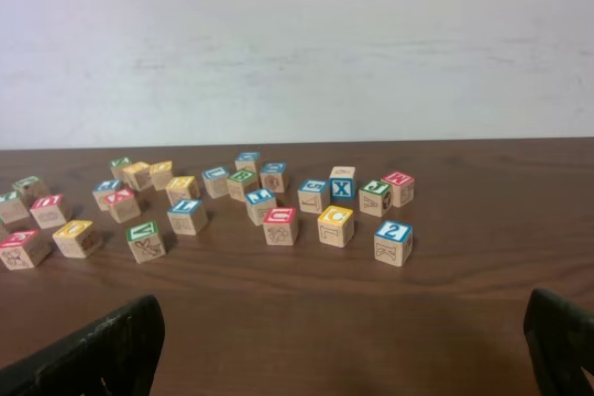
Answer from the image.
When the wrist drifts left in the image from above the red-lettered cube at <281, 227>, is it going toward or away from the green block at <141, 231>? Toward
If this photo were rotated 90 degrees counterclockwise, would the green block at <141, 231> be above or below the red-lettered cube at <281, 227>? Below
